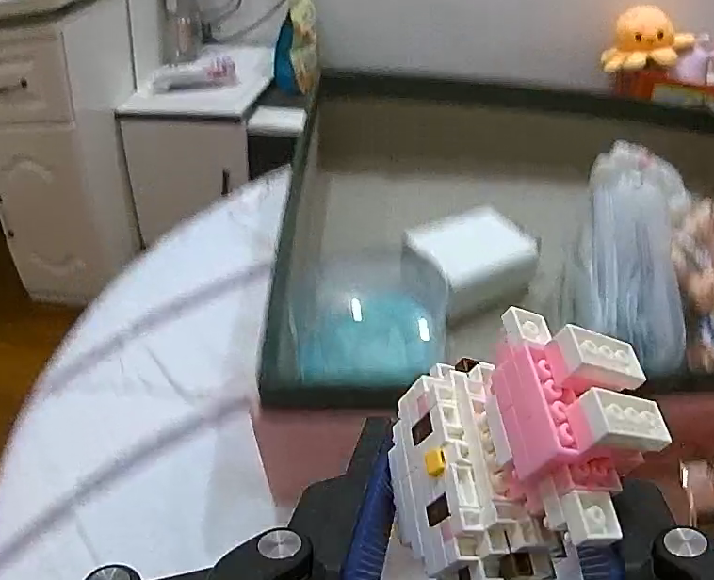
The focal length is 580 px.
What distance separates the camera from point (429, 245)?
0.803ft

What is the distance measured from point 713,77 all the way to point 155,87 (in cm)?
128.4

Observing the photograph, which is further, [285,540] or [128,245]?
[128,245]

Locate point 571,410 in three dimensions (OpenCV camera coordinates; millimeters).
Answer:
(31, 18, 79)

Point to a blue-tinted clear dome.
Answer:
[363, 315]

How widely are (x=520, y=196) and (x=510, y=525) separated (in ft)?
0.88

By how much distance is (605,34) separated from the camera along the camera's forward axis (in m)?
1.20

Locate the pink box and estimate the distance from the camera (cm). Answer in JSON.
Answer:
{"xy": [320, 457], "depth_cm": 16.6}

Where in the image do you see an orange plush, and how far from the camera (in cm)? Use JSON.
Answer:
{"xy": [645, 38], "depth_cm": 104.0}

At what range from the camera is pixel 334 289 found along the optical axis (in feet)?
0.82

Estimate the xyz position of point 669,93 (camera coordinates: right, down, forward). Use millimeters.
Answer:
(653, -429, 1065)

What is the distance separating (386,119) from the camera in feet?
1.10

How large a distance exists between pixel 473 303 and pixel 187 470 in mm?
133

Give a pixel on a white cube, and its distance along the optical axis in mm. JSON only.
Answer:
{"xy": [471, 264], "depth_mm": 237}

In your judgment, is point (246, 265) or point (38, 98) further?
point (38, 98)

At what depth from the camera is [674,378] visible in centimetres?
15.0

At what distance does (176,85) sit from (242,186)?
0.28 metres

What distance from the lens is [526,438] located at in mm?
82

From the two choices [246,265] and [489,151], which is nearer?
[246,265]

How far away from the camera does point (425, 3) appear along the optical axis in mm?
1239

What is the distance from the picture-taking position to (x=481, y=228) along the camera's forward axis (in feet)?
0.84

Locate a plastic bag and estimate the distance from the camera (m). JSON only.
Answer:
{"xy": [626, 249], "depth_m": 0.188}
